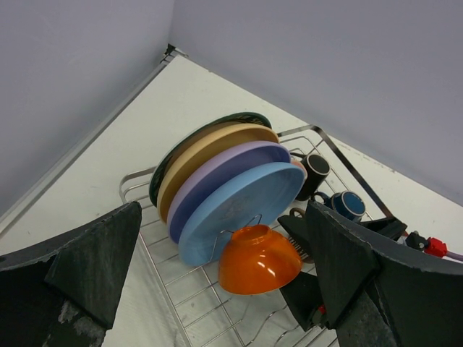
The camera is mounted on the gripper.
How wide is the orange bowl where the fingers would close on it?
Answer:
10.5 cm
How long would a straight line from the orange bowl located at (259, 259) to the dark plate located at (163, 166) be?
Answer:
16.2 cm
At what distance from the camera does the orange bowl appear?
Answer:
34.7 cm
